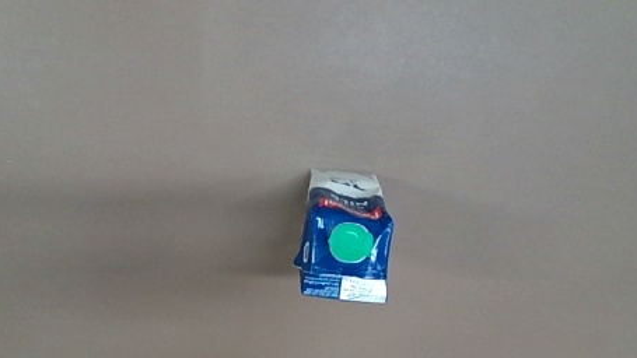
I'd like to know the width of the green cap. (Unit: mm)
Somewhere near 35 mm.
